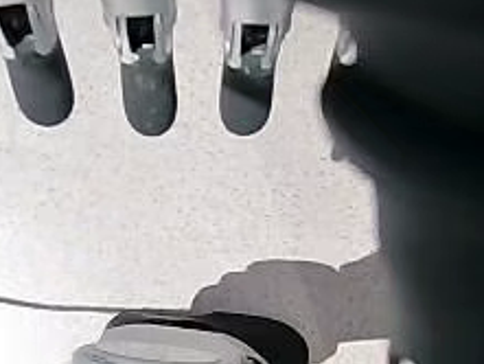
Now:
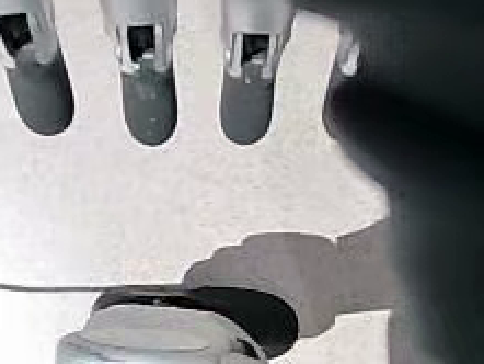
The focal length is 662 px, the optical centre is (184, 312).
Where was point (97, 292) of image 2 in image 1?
[111, 313]
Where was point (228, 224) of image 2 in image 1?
[239, 251]
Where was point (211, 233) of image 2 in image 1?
[222, 259]
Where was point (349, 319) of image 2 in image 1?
[354, 346]
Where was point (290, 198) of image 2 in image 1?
[302, 224]
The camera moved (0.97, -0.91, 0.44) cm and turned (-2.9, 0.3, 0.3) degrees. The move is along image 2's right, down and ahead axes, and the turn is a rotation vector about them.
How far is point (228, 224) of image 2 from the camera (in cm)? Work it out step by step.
Same point in image 1: (239, 251)
Lens distortion: small
Without the rotation = (239, 251) rotated by (2.9, -0.3, -0.3) degrees = (235, 217)
Disparity in x = 235 - 228 = 7 px, too small to triangulate
Estimated depth: about 63.0 cm
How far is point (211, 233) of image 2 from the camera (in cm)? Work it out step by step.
Same point in image 1: (222, 259)
Lens distortion: small
Without the rotation = (222, 259) rotated by (2.9, -0.3, -0.3) degrees = (218, 225)
Disparity in y = 225 - 233 = -8 px, too small to triangulate
Estimated depth: about 62.8 cm
